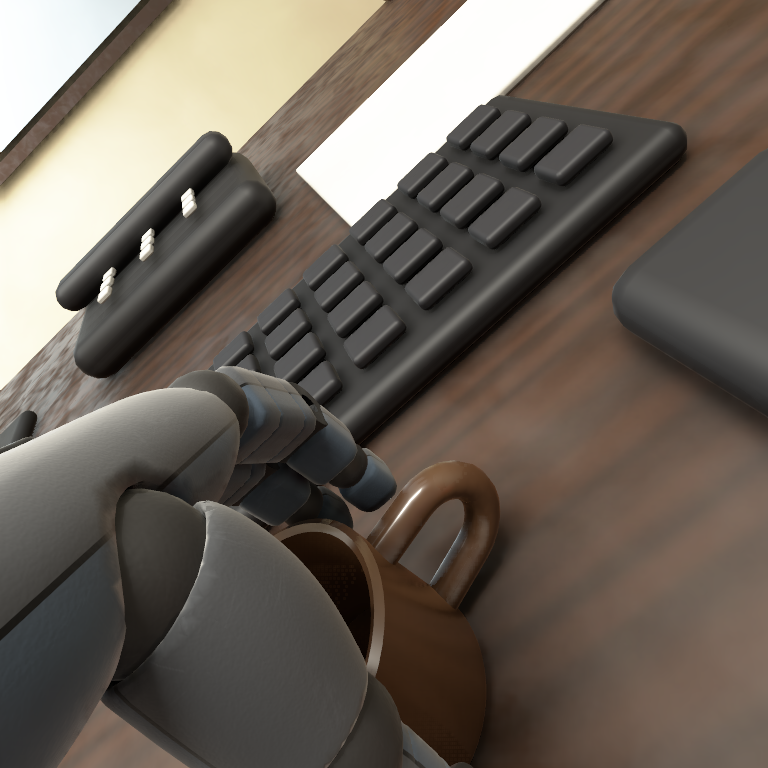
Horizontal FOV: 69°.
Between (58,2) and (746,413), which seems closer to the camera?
(746,413)

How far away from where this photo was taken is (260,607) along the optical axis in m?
0.07

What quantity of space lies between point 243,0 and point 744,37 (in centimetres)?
170.2

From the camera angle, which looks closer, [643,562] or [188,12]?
[643,562]

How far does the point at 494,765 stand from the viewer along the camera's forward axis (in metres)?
0.15

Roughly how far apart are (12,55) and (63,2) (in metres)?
0.19

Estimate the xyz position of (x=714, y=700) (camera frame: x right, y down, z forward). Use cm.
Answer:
(7.6, 7.3, 12.8)

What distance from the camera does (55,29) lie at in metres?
1.46

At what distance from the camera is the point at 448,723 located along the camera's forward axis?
14.0 centimetres

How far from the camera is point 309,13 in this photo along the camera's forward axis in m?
1.64

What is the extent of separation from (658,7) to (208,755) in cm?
40.9

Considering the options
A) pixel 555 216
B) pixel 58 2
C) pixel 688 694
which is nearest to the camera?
pixel 688 694

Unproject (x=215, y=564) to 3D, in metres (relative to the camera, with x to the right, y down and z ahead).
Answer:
(-0.021, 0.022, 0.068)

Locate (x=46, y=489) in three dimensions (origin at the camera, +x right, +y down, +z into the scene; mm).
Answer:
(-37, 11, 61)

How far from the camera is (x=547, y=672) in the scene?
0.501 ft

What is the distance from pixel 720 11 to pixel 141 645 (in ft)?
1.21

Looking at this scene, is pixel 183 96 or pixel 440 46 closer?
pixel 440 46

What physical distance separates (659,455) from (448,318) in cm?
10.6

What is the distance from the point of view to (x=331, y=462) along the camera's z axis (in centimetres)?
16.1

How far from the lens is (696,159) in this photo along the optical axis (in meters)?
0.23

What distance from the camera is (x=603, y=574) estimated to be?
0.521ft

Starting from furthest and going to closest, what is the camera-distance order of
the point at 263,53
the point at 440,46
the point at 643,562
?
the point at 263,53 → the point at 440,46 → the point at 643,562

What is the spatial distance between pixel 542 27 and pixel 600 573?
15.08 inches
